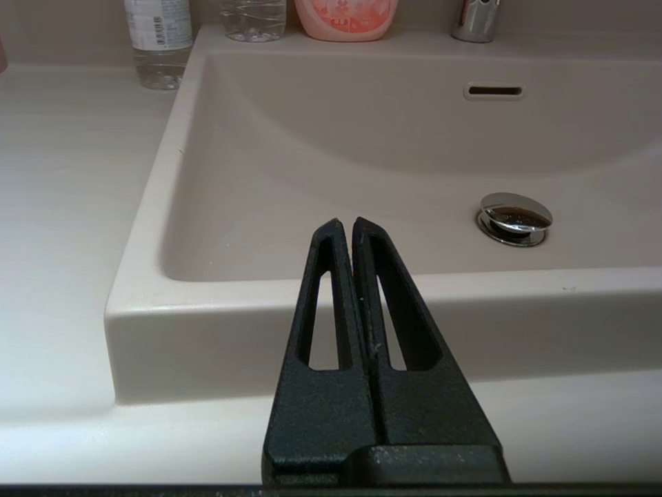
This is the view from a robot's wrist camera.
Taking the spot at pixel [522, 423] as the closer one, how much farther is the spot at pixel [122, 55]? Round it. My estimate is 12 inches.
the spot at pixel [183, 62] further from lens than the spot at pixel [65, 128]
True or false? True.
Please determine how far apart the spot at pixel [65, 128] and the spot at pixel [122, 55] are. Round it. Close to 6 inches.
